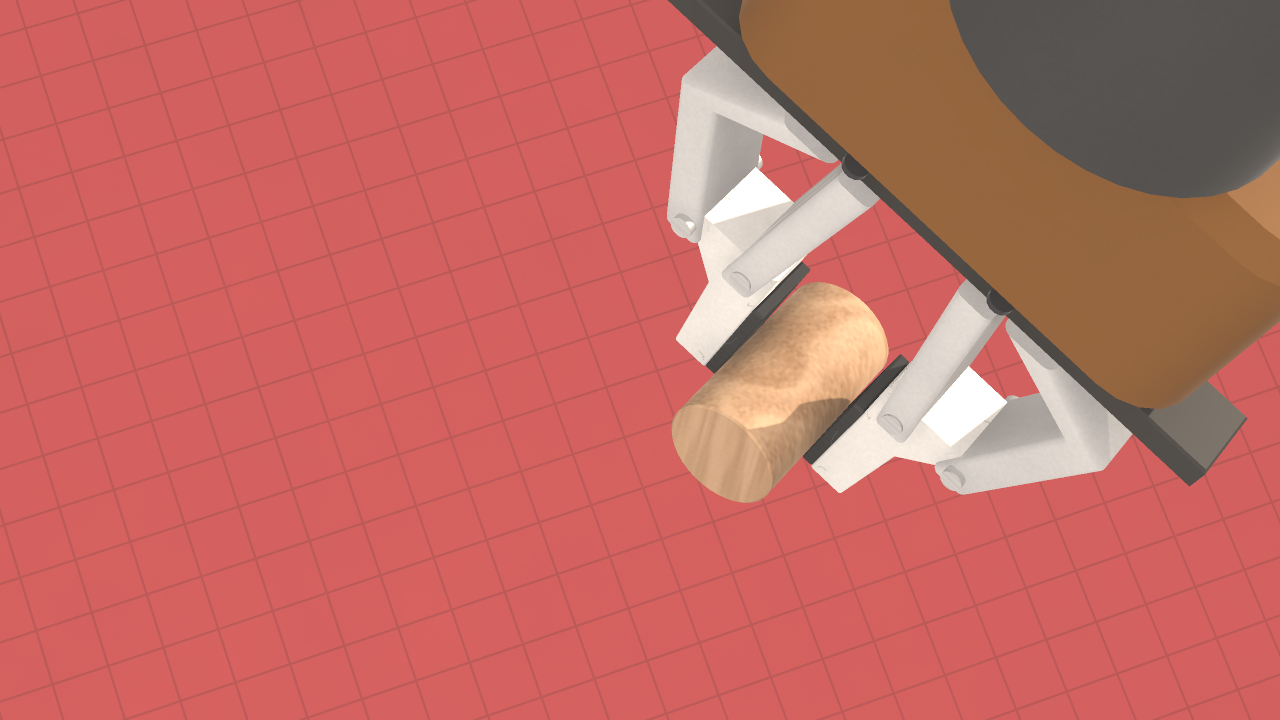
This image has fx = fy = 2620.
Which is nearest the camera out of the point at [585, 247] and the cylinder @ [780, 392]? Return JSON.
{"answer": "cylinder @ [780, 392]"}
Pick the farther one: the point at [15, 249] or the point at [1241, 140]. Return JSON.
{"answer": "point at [15, 249]"}
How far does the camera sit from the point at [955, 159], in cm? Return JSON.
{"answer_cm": 43.0}
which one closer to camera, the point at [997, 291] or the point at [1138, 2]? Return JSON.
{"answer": "point at [1138, 2]"}
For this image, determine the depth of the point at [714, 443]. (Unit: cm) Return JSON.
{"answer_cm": 50.4}
